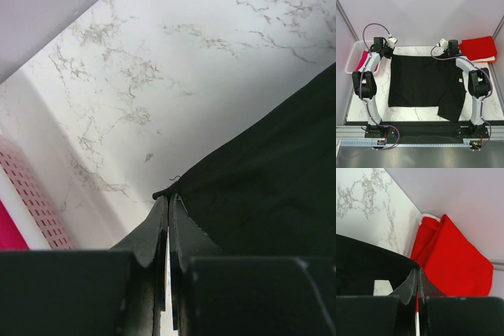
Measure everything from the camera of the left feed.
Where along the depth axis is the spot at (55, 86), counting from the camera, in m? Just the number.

0.305

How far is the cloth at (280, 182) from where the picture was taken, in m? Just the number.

0.250

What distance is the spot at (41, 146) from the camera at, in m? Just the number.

0.307

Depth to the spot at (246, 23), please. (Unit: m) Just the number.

0.269

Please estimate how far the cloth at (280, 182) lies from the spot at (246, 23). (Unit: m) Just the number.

0.160

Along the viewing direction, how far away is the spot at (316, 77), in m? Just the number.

0.243

